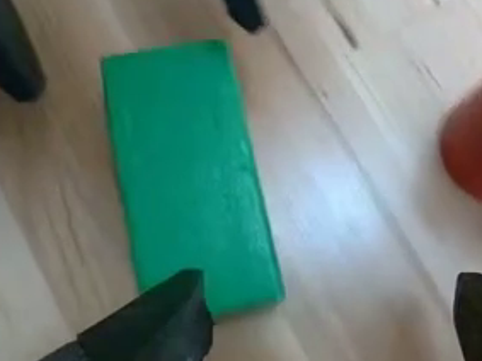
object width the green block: 2.9 cm
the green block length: 6.2 cm
